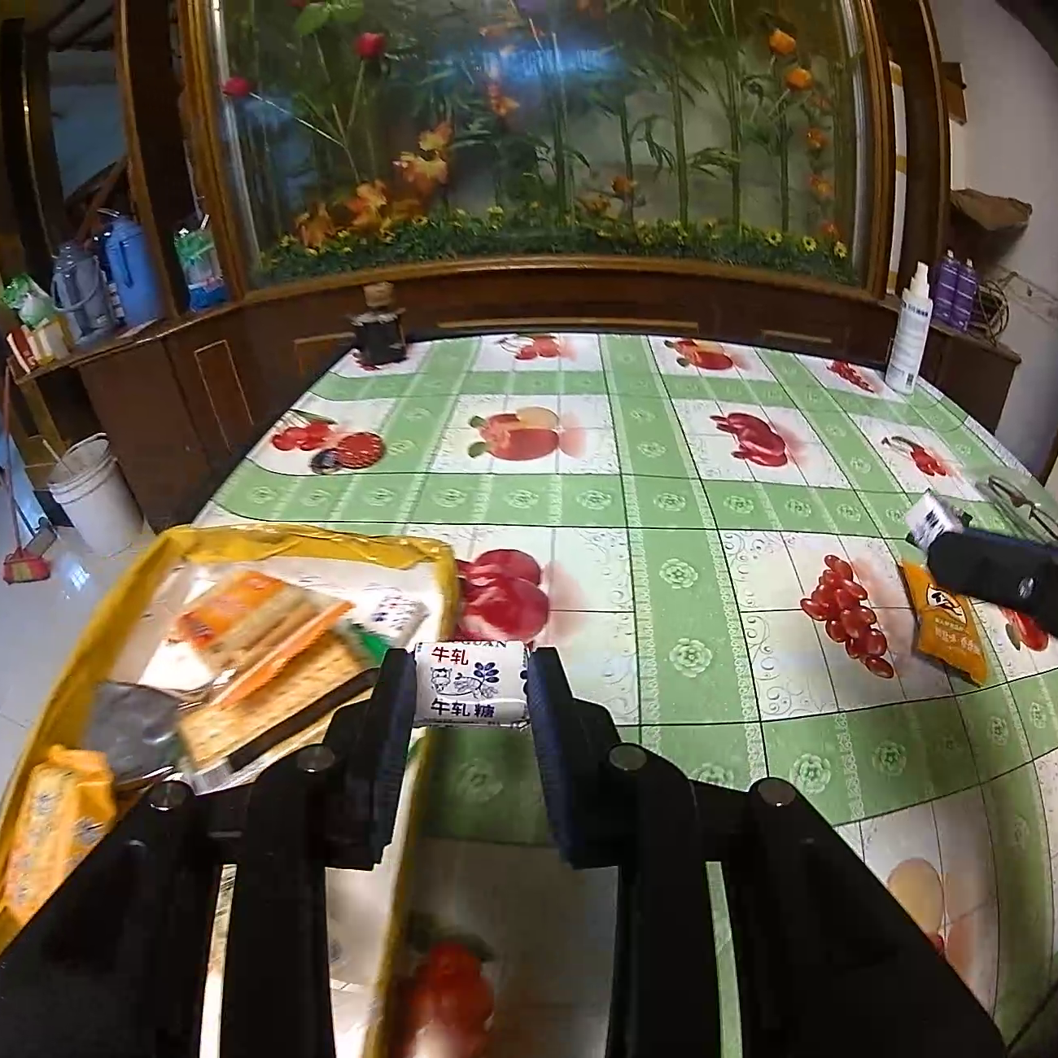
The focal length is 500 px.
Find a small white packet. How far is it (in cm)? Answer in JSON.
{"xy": [464, 681], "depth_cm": 12.1}
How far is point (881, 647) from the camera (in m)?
0.202
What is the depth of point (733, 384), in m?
0.450
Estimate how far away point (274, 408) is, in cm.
47.0
